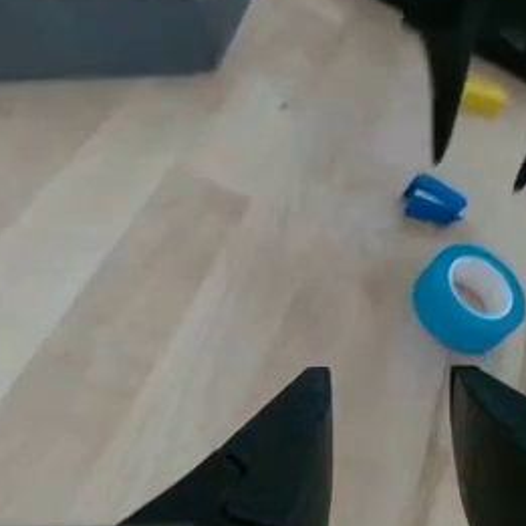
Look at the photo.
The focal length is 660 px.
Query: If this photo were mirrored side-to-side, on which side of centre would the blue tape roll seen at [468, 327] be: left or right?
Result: left
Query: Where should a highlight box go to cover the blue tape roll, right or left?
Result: right
